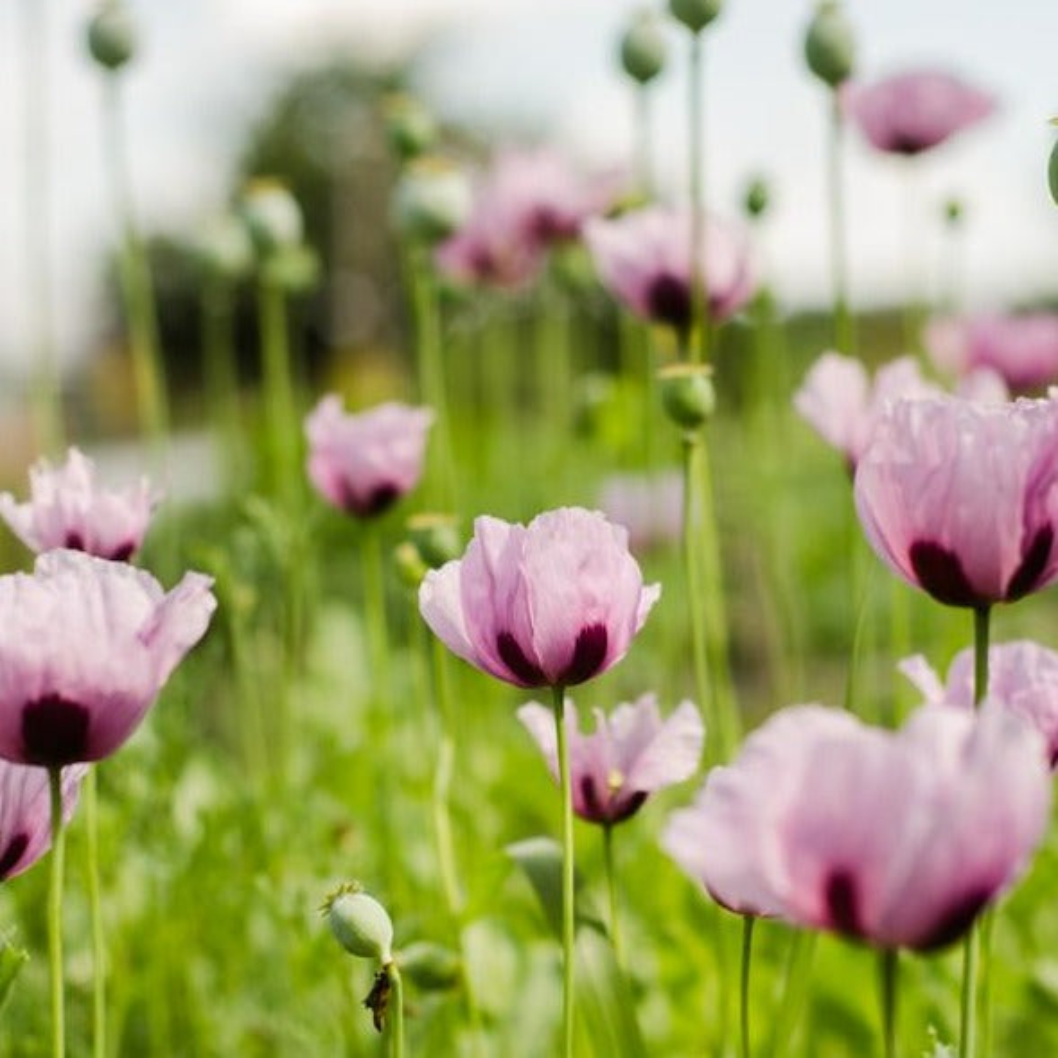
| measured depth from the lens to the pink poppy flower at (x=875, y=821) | 0.772 m |
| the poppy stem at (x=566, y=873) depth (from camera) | 0.973 m |
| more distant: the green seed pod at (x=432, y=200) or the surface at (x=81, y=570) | the green seed pod at (x=432, y=200) |
